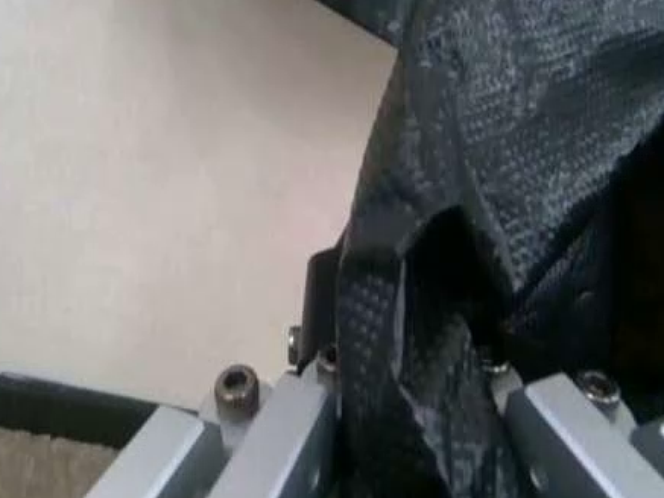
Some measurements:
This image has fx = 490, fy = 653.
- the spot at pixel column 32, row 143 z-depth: 346 mm
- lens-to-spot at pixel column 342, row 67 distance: 376 mm
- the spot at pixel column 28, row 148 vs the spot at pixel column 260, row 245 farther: The spot at pixel column 260, row 245
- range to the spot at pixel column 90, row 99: 341 mm
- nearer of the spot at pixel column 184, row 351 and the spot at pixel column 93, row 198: The spot at pixel column 93, row 198
